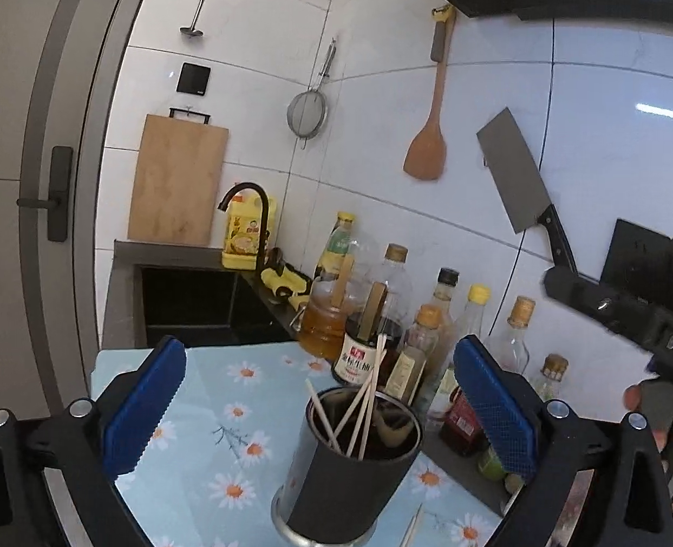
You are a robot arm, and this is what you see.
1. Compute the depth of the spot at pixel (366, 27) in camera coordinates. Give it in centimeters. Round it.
roughly 71 cm
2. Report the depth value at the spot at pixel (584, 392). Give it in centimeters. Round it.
roughly 34 cm
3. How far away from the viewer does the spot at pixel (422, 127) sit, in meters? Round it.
roughly 0.59 m
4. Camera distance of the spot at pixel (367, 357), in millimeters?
roughly 538 mm
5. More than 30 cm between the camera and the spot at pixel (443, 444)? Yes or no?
yes
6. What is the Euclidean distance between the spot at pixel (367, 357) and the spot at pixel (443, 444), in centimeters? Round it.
roughly 20 cm
